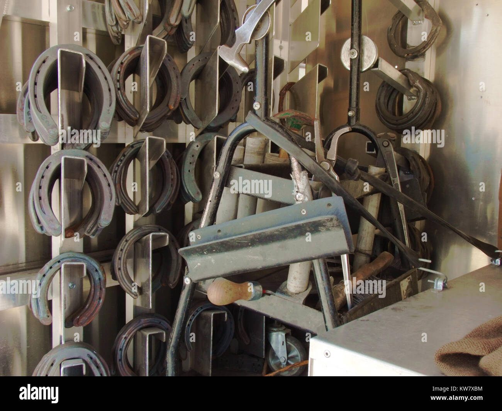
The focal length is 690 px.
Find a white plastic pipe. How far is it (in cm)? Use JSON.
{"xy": [367, 225], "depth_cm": 142.9}
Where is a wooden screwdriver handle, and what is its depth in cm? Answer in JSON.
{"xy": [233, 291], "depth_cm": 117.4}
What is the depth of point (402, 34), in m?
1.763
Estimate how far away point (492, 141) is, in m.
1.596
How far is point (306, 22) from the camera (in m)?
1.790
